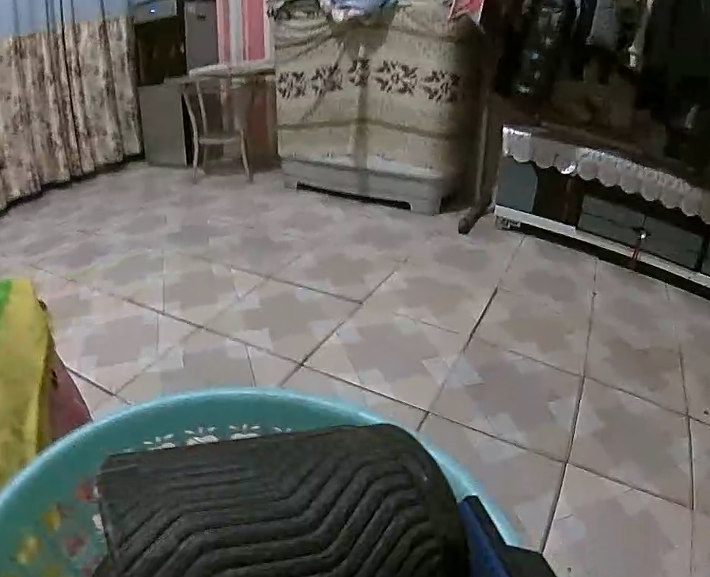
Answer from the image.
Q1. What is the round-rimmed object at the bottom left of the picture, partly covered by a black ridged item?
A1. It is a teal basin or basket with a decorative pattern on its inner side.

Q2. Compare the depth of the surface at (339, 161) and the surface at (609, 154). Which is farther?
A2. The surface at (339, 161)

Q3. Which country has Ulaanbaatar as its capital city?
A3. Ulaanbaatar is the capital city of Mongolia.

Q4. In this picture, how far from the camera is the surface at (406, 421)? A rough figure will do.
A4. Approximately 0.9 m

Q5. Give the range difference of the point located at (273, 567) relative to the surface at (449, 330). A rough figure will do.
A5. Approximately -1.1 m

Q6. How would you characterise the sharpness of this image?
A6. Somewhat soft and grainy.

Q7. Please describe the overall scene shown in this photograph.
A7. The photograph shows an indoor room with a patterned tile floor, seen from above a teal container with a black ridged object in front of it. Along the far side are a floral curtain, a small stand or chair, a large item draped with a patterned cover, and a low cabinet topped with a scalloped white trim. A yellow and green item is partly visible at the left edge.

